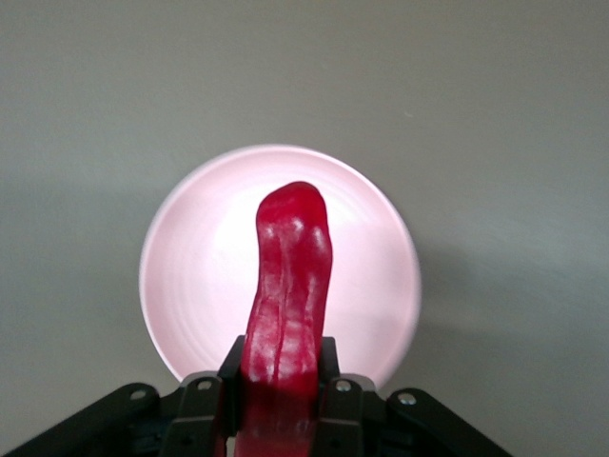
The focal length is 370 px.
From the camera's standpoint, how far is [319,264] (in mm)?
118

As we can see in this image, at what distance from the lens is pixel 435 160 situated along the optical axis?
283mm

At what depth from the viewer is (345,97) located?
285 millimetres

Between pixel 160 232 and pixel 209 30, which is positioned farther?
pixel 209 30

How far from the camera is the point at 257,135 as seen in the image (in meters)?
0.288

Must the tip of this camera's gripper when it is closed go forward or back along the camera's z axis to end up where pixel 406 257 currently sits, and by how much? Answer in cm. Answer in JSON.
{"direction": "forward", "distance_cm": 9.7}

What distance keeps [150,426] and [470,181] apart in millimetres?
263

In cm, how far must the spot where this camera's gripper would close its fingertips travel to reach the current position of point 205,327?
13.5

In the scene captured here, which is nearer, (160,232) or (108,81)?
(160,232)

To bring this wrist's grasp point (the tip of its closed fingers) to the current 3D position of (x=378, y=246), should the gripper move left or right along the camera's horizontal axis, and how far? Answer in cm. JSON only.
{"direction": "right", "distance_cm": 6.2}

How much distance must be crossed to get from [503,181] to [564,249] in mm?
70

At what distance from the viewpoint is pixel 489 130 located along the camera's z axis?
28.1 cm

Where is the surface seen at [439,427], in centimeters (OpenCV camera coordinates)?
(3.5, 5.1, 9.6)

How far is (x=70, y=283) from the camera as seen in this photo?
0.294m

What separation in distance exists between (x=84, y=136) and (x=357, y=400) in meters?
0.295

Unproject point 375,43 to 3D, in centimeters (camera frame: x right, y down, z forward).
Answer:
(5.3, -14.7, 28.4)

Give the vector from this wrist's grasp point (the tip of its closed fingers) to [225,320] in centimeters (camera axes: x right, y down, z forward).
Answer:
(-5.3, 0.5, 11.7)

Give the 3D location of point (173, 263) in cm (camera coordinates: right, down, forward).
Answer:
(-10.0, 2.3, 27.6)

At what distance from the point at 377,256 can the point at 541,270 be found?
0.128 meters

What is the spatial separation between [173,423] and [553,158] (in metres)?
0.308

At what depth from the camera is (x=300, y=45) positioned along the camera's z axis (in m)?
0.286

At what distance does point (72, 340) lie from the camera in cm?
29.4

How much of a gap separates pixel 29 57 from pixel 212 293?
0.791ft

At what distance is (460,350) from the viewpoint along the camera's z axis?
0.928ft
